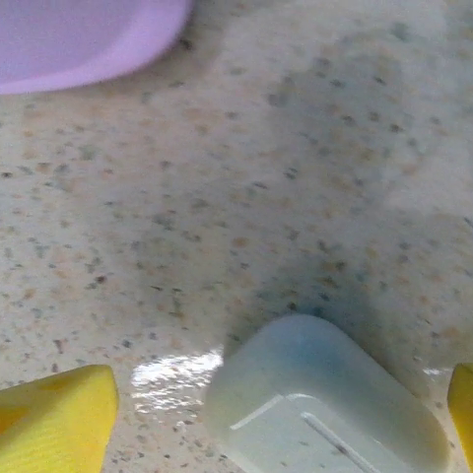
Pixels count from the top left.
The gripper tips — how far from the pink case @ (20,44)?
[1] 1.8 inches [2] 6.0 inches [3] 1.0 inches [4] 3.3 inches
4

